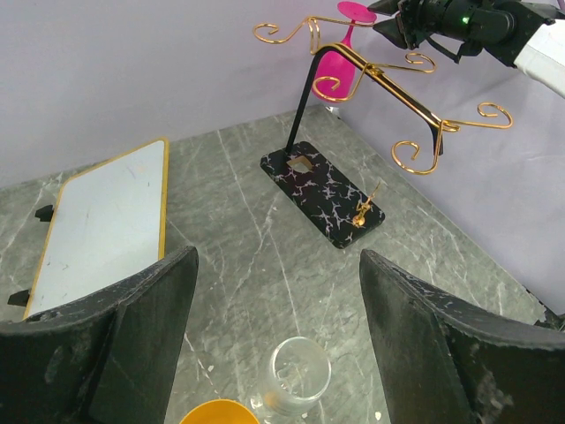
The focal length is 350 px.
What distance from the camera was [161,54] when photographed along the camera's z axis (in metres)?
0.584

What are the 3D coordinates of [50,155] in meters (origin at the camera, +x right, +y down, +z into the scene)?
(-0.404, -0.102, 0.599)

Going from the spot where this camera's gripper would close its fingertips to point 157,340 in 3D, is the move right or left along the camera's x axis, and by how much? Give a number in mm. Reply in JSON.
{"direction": "left", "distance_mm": 39}

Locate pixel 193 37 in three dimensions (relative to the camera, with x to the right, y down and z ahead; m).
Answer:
(-0.153, -0.307, 0.596)

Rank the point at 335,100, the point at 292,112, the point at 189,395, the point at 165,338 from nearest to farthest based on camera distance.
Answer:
the point at 165,338 → the point at 189,395 → the point at 335,100 → the point at 292,112

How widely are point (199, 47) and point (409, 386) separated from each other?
65.4 cm

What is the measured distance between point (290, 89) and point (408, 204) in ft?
1.284

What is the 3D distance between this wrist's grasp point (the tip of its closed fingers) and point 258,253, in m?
0.464

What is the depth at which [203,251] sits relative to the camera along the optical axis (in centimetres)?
58.8

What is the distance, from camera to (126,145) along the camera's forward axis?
26.66 inches

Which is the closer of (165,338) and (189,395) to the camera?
(165,338)

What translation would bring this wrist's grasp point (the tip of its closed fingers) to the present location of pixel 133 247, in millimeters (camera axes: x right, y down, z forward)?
(-189, 24, 288)

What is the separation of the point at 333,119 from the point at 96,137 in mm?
569

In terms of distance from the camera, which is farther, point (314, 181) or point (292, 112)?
point (292, 112)

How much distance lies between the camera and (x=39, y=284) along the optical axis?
0.468 m

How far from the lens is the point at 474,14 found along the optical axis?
0.437 metres

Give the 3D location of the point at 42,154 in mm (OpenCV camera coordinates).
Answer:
(-410, -104, 588)

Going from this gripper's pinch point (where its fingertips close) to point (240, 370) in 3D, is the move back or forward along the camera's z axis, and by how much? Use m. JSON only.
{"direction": "forward", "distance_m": 0.331}

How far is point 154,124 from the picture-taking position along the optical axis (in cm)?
68.0

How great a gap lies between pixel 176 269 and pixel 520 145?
72.4 cm

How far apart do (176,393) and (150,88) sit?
50.1 cm

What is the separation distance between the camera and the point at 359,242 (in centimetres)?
67.1

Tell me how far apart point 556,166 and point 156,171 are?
679mm

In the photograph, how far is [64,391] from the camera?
0.059m

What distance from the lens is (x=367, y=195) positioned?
0.762 meters

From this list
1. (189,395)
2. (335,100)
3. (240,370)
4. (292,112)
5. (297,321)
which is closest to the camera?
(189,395)

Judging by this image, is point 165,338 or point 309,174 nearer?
point 165,338
